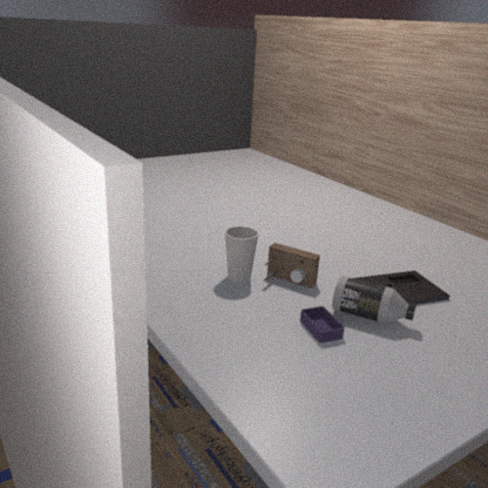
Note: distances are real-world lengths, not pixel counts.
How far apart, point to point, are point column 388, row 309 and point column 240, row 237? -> ~34 centimeters
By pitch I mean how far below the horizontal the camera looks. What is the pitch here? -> ~24°
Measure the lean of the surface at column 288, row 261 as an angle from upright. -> ~1°
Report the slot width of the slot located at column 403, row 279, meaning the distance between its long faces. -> ~3 centimeters
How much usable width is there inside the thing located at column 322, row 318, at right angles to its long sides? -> ~4 centimeters
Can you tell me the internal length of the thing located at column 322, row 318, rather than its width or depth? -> ~7 centimeters
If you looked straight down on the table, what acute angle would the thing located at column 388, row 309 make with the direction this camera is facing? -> ~65°
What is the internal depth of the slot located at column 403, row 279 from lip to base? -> ~1 centimeter
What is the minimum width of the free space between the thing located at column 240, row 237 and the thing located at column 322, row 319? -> ~17 centimeters
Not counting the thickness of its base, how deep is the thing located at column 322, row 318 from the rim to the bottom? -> ~2 centimeters
